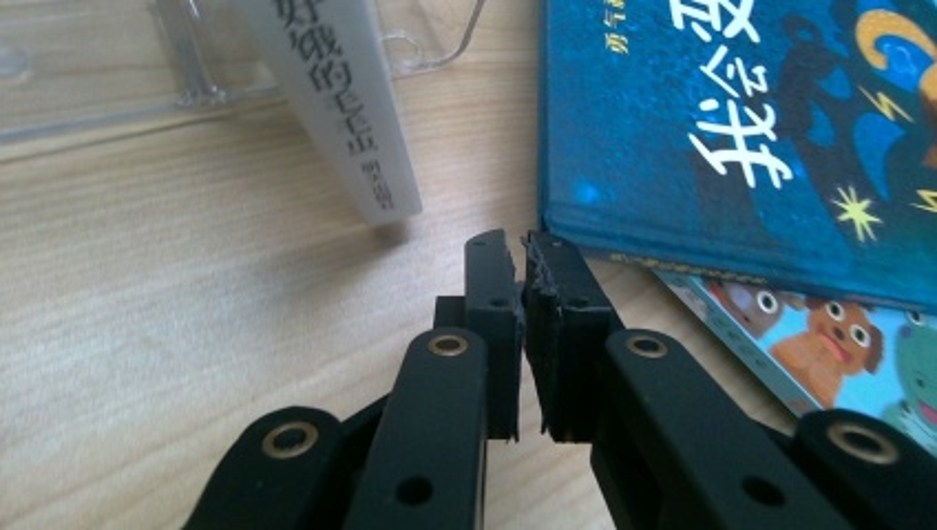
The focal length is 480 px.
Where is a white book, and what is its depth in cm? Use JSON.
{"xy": [332, 100], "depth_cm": 7.6}
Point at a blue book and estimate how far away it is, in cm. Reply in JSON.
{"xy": [752, 133], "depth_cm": 15.2}
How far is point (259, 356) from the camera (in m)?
0.116
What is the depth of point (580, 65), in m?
0.148
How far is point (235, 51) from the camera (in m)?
0.140
